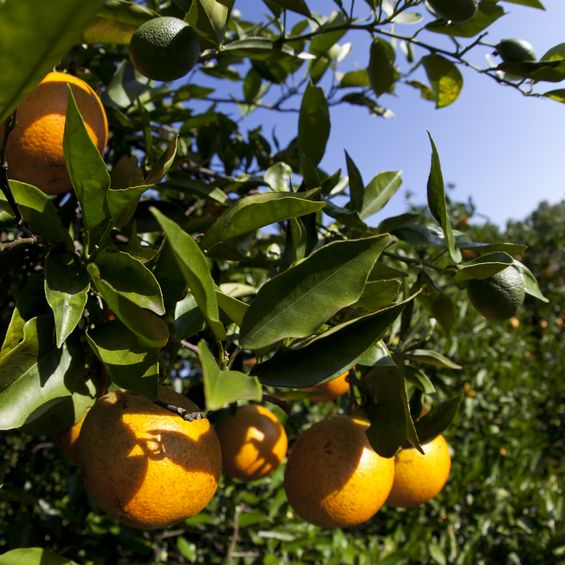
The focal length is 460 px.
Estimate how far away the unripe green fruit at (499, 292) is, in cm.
26.9
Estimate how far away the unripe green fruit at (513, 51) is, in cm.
33.2
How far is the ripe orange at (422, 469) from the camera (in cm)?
35.7
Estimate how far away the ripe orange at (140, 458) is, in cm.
23.3
